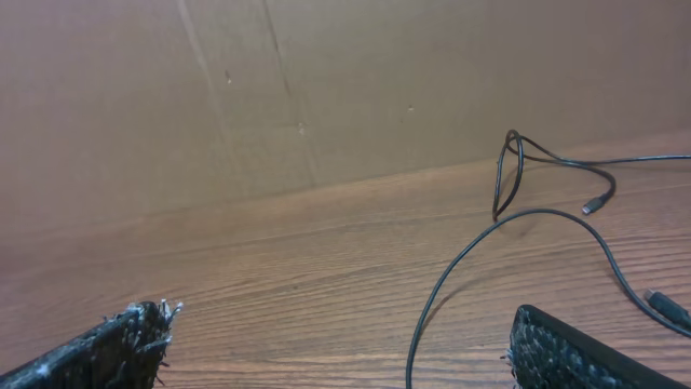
From the hand's current position, the small plug at pixel (x=663, y=304) is to the right.
The small plug at pixel (x=663, y=304) appears at a camera distance of 0.270 meters.
